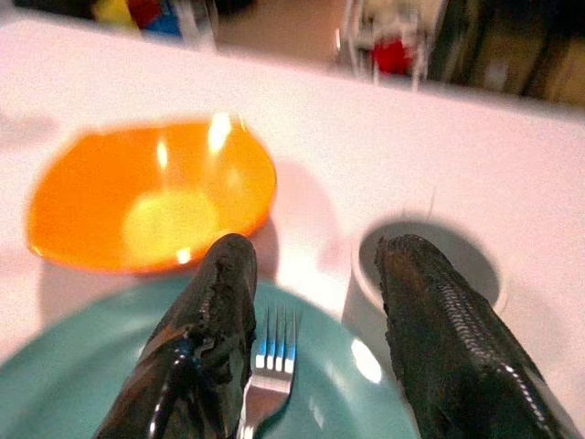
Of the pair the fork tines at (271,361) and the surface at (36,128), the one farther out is the surface at (36,128).
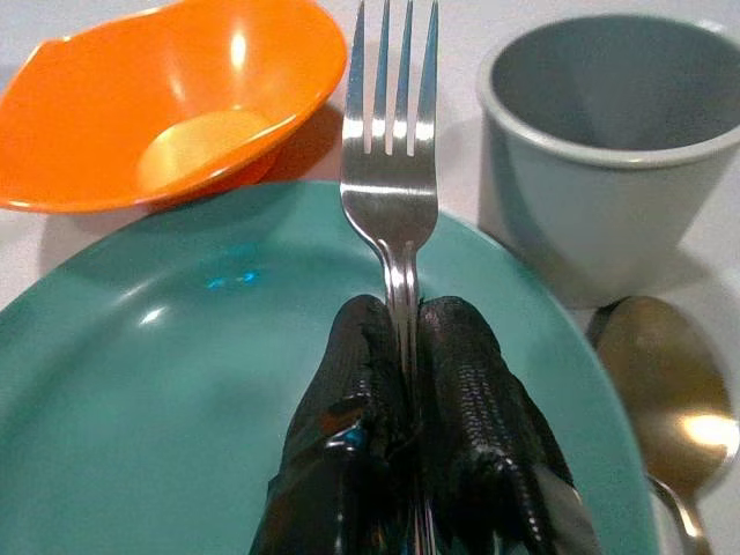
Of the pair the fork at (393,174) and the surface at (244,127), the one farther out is the surface at (244,127).
